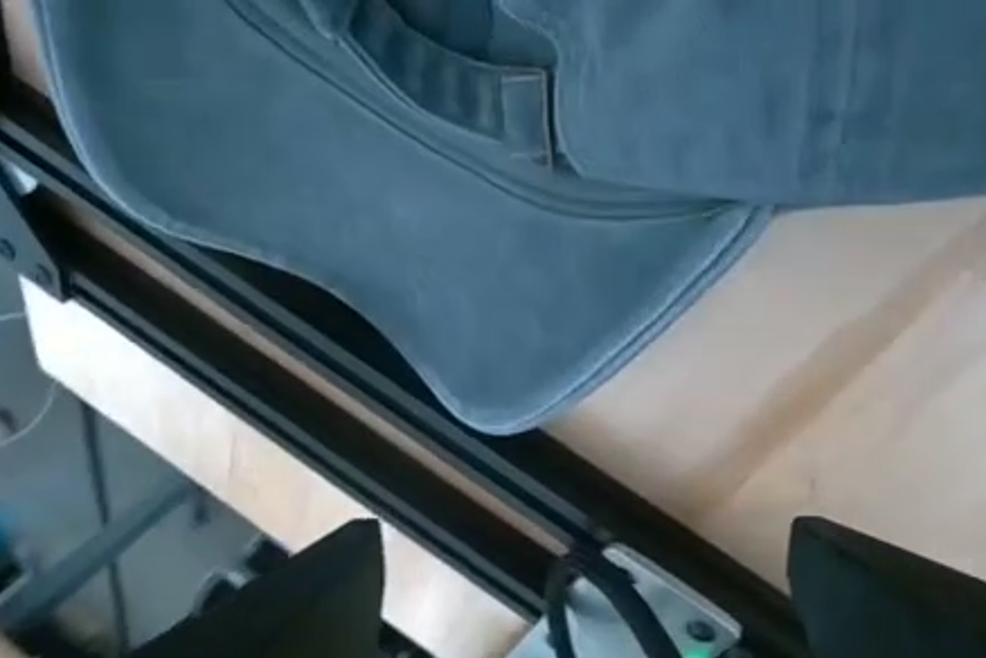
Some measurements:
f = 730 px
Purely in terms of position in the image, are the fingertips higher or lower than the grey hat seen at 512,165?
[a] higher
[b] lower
b
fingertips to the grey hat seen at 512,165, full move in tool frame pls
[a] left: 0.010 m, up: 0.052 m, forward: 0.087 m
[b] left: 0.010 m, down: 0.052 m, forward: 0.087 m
a
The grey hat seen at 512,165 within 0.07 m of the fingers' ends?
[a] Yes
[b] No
b
